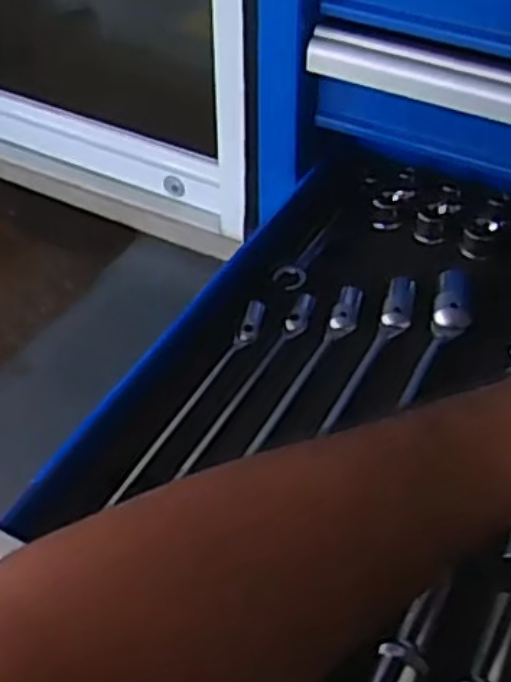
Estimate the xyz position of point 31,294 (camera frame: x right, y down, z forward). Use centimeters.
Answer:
(-34.8, -7.5, 133.5)

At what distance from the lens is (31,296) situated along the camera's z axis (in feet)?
4.362

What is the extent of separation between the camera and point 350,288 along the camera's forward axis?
1.643ft

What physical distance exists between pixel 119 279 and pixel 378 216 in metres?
0.845

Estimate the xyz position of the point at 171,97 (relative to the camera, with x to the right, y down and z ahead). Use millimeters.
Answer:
(-196, -562, 1922)

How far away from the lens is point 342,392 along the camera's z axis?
0.446 m

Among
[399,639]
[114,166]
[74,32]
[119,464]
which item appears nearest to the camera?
[399,639]

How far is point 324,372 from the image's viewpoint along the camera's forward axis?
1.495ft

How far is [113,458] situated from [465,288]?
0.730 ft

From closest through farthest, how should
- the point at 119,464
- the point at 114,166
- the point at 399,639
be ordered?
the point at 399,639 → the point at 119,464 → the point at 114,166

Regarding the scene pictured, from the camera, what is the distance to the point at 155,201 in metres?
1.414

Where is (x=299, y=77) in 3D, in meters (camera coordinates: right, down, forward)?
(0.027, -0.165, 0.517)

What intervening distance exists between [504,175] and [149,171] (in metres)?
0.955

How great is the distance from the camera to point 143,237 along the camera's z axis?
1436 millimetres

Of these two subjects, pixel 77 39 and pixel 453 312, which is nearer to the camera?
pixel 453 312

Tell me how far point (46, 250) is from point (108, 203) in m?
0.135

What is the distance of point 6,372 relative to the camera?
1.210 m

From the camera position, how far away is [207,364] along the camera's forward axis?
457 millimetres

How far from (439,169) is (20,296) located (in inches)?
36.24

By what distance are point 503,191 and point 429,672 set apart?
0.314m

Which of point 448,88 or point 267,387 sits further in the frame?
point 448,88

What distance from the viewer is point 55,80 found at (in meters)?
1.983
